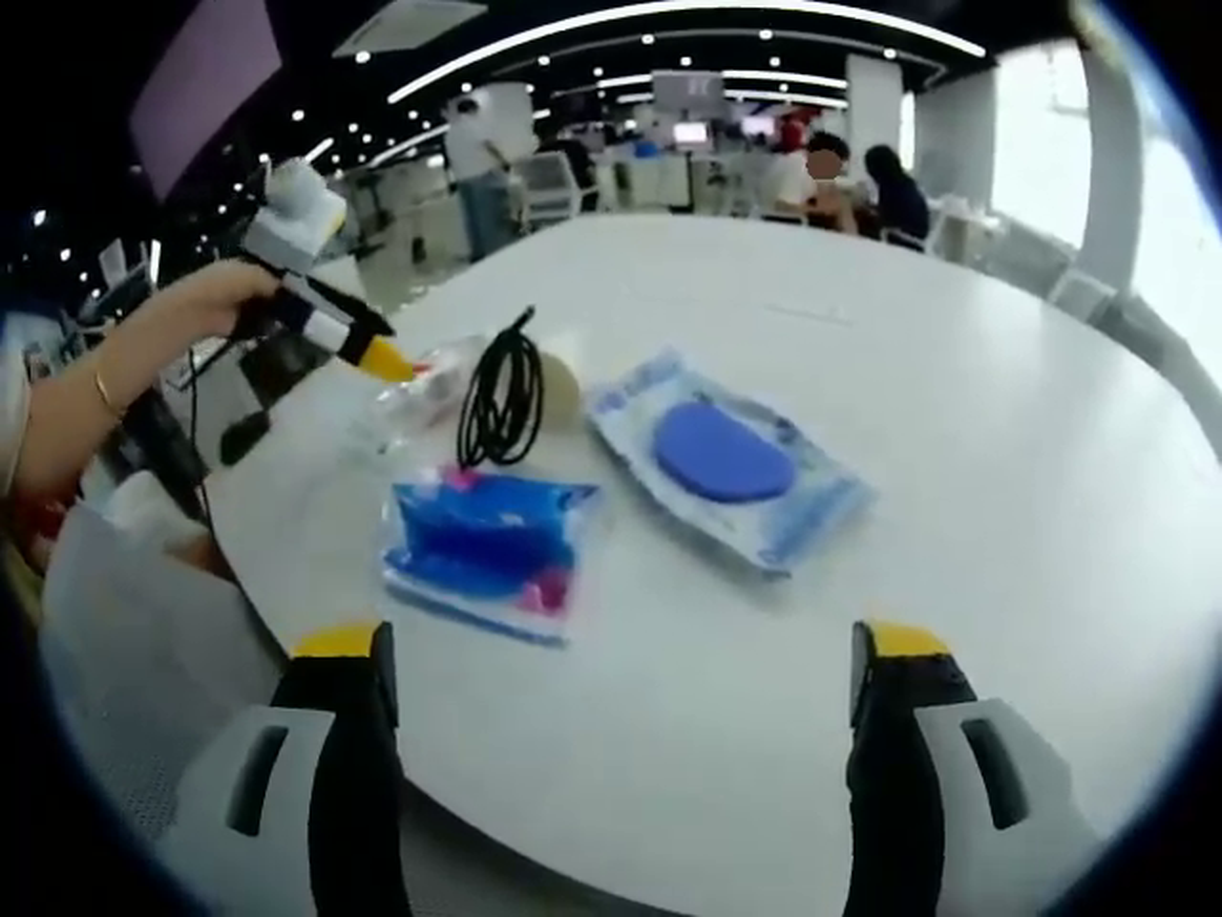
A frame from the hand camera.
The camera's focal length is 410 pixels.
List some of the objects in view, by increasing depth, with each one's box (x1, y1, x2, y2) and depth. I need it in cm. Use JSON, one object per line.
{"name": "blue plastic packet", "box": [382, 468, 598, 646], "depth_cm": 21.7}
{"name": "wet wipes pack", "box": [586, 350, 873, 577], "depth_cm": 25.2}
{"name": "black coiled cable", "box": [456, 308, 544, 470], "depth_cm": 28.1}
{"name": "beige tape roll", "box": [540, 332, 582, 430], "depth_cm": 31.6}
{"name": "clear plastic bag", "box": [353, 334, 491, 455], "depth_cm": 34.0}
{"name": "white chair", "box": [516, 151, 598, 229], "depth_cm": 238.9}
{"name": "computer monitor", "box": [672, 122, 710, 147], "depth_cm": 244.5}

